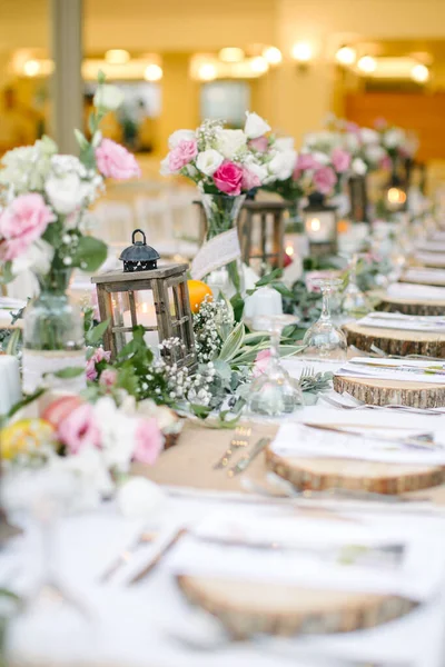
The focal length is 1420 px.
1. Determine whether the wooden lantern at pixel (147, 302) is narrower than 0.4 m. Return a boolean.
True
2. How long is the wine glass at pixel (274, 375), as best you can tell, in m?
around 0.17 m
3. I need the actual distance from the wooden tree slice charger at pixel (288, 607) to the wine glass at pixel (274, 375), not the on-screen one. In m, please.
About 0.72 m.
